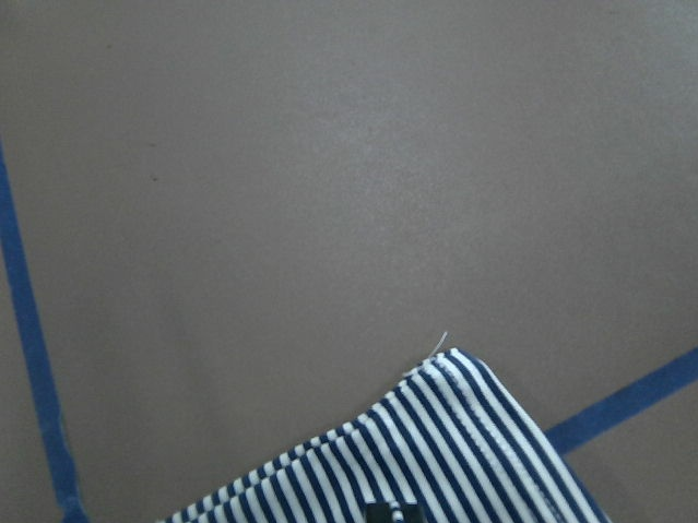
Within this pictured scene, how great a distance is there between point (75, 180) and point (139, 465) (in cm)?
14.6

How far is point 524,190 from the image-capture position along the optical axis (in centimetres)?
23.0

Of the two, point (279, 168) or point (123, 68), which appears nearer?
point (279, 168)

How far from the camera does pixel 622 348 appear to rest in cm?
19.8

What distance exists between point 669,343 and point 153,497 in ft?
0.681

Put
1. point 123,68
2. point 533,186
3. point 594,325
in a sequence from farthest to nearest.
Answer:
point 123,68 > point 533,186 > point 594,325

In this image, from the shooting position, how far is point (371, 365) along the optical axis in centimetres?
20.5

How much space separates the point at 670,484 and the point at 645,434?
1.8 cm

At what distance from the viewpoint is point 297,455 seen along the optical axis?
0.191 m

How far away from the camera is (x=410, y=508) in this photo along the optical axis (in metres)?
0.175

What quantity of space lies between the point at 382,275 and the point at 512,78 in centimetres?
12.7

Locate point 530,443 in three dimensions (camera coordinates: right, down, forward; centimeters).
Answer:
(6.5, 6.5, 18.0)

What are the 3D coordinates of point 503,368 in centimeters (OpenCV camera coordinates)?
(6.1, 4.2, 19.9)

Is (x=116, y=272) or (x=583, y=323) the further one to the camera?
(x=116, y=272)

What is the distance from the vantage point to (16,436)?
0.678 ft

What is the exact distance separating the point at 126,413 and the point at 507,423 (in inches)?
5.92

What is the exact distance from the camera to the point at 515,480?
173 millimetres

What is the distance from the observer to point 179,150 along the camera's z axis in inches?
10.19

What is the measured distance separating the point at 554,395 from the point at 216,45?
25.0 cm

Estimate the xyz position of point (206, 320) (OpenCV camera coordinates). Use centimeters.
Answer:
(-6.2, 2.6, 22.0)

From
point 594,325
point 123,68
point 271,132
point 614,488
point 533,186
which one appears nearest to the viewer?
point 614,488

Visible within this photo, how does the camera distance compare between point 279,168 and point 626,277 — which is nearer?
point 626,277

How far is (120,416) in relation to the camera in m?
0.206
